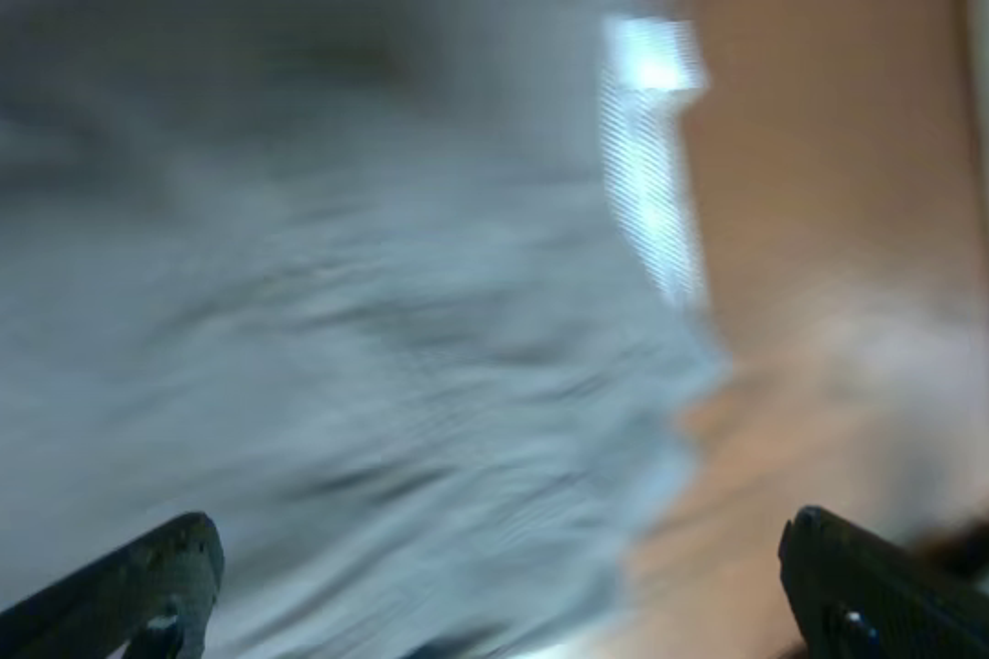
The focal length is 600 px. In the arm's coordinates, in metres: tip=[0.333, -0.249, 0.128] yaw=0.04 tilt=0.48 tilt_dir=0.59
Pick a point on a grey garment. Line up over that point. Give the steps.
Grey garment: at (292, 317)
Where the gripper would land: (349, 351)
Error right in the picture ~ -0.018 m
Error up in the picture ~ 0.015 m
Picture right, in the arm's axes = (cos(yaw), sin(yaw)) = (cos(0.04), sin(0.04)) = (0.999, 0.040)
Picture up, in the arm's axes = (-sin(yaw), cos(yaw)) = (-0.040, 0.999)
Move = error right * picture right + error up * picture up = -0.018 * (0.999, 0.040) + 0.015 * (-0.040, 0.999) = (-0.019, 0.014) m
Target = tip + move = (0.333, -0.249) + (-0.019, 0.014) = (0.314, -0.235) m
Length of the move = sqrt((-0.019)**2 + 0.014**2) = 0.024 m
Lined up before the move (within 0.02 m)? 0.024 >= 0.02, so no
